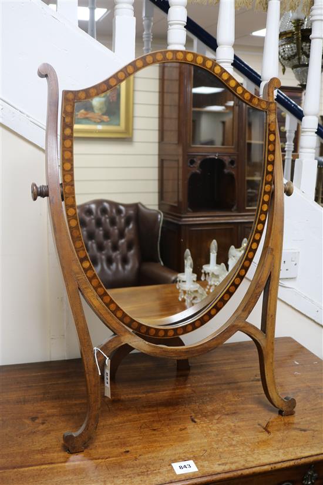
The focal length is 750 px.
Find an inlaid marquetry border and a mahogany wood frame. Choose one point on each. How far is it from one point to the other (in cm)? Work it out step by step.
Inlaid marquetry border: at (72, 200), depth ≈ 146.8 cm
Mahogany wood frame: at (199, 312), depth ≈ 166.0 cm
Offset across the image ≈ 35.2 cm
Depth offset = 166.0 - 146.8 = 19.2 cm
Straight-line distance = √(offset across the image² + depth offset²) = √(35.2² + 19.2²) = 40.1 cm
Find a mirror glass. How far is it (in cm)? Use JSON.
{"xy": [167, 186], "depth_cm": 168.1}
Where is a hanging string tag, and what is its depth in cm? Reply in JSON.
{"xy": [106, 372], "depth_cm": 152.3}
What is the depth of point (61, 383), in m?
1.722
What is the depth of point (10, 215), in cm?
177.2
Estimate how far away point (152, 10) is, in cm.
190.7
